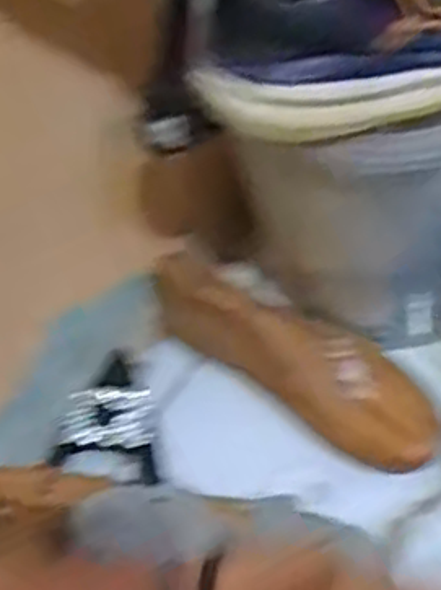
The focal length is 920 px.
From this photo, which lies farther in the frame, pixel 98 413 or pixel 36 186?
pixel 98 413

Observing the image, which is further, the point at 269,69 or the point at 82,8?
the point at 82,8

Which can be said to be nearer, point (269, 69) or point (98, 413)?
point (269, 69)

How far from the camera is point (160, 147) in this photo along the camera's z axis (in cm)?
55.0

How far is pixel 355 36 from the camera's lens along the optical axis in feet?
1.707

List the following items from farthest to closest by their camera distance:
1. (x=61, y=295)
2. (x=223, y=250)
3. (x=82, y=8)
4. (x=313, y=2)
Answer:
(x=223, y=250), (x=61, y=295), (x=82, y=8), (x=313, y=2)

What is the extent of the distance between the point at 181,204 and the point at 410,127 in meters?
0.214

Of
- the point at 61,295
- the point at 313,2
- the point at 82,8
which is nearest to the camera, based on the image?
the point at 313,2

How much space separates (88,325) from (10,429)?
9.3 centimetres

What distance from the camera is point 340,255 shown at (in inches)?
26.00

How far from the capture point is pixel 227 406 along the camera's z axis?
73.2 centimetres

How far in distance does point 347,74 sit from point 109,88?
0.632ft

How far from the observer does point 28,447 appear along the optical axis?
26.05 inches

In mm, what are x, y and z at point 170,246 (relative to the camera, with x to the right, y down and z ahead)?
(-38, -37, 737)

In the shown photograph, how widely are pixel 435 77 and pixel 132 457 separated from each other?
0.346 metres

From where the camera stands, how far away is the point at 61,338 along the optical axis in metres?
0.668

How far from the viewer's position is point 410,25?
1.667 feet

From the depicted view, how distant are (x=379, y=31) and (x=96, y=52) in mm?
202

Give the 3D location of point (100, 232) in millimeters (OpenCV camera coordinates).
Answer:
(-84, -43, 670)

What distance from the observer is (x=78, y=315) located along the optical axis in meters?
0.676

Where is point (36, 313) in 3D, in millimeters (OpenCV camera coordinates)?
(-124, 14, 647)

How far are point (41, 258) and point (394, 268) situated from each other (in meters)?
0.244

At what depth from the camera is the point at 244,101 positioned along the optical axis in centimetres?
52.5
